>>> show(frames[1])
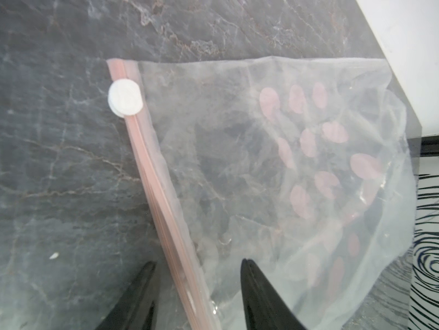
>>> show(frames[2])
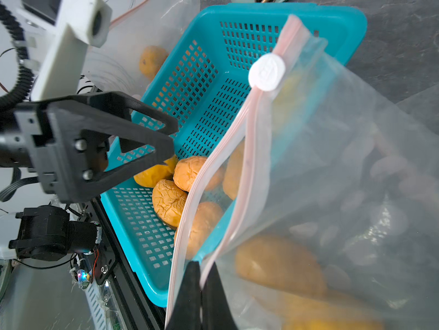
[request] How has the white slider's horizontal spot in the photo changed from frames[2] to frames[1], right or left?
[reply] left
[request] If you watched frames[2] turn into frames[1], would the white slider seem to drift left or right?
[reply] left
